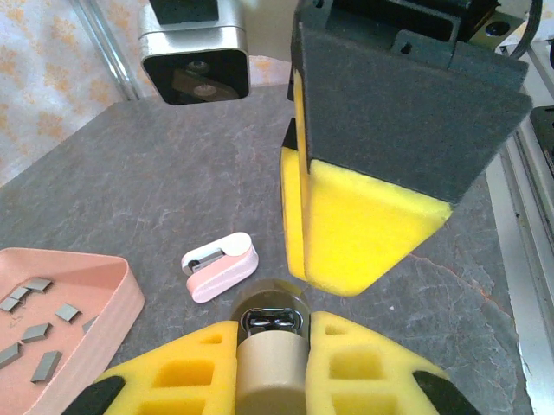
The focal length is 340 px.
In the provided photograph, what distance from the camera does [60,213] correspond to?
454mm

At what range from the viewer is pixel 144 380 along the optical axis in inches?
2.41

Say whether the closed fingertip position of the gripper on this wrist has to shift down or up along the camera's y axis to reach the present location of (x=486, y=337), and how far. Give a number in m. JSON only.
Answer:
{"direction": "down", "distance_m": 0.048}

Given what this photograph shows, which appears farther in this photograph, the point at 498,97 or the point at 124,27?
the point at 124,27

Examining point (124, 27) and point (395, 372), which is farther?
point (124, 27)

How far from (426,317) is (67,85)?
0.747m

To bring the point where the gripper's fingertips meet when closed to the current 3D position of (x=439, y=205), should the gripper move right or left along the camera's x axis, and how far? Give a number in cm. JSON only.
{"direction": "right", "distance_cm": 3.6}

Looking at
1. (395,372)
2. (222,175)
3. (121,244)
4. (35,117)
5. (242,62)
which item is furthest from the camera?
(35,117)

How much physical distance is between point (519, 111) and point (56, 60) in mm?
786

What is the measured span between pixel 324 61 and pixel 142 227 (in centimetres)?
35.1

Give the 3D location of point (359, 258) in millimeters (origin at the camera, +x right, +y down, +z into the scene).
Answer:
(22, 13, 88)

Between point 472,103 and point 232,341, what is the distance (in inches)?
3.09

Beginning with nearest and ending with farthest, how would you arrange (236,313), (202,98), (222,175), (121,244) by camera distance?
(236,313) → (202,98) → (121,244) → (222,175)

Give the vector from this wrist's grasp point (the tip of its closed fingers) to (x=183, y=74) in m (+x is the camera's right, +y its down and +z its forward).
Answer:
(-0.038, -0.089, 0.045)

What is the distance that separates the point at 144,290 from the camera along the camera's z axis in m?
0.314

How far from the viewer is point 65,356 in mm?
275

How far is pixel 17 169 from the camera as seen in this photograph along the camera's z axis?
0.590 meters

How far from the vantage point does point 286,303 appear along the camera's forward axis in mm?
95

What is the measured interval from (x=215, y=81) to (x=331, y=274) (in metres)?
0.099

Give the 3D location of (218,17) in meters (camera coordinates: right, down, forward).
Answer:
(-0.020, -0.069, 0.123)

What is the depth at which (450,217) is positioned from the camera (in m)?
0.294

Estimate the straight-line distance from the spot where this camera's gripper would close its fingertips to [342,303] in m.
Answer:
0.175

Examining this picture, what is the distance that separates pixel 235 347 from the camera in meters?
0.074

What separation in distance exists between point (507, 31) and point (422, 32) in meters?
0.027

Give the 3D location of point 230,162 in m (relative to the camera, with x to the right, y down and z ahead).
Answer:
(-0.056, -0.060, 0.450)

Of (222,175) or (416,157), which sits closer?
(416,157)

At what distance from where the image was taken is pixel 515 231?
0.887 feet
